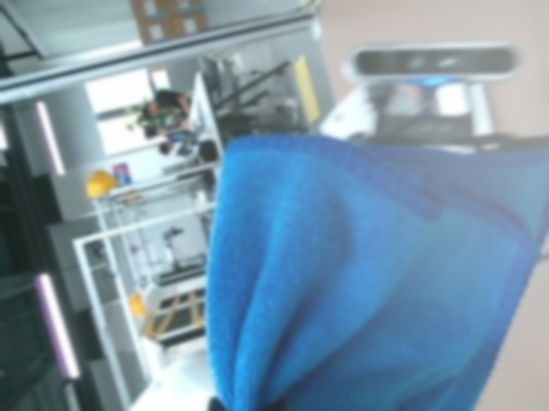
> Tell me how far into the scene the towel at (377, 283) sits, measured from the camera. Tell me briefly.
Estimated at 14.7 cm.
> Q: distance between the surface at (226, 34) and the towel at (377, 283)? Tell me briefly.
Around 128.7 cm.
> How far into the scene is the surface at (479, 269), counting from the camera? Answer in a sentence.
That's 16.6 cm.
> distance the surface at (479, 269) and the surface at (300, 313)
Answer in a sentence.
The distance is about 6.0 cm.
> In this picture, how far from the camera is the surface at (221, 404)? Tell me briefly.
Somewhere near 15.2 cm.
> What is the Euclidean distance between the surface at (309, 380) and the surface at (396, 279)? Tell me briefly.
Just about 4.0 cm.
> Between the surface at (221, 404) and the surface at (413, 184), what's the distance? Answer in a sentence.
That's roughly 8.2 cm.
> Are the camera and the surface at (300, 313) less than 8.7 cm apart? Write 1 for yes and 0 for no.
0
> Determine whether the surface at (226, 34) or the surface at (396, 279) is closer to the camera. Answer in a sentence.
The surface at (396, 279) sits closer.
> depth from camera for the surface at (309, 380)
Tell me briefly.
15.8 cm from the camera.
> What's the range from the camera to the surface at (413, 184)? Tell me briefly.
Around 14.4 cm.
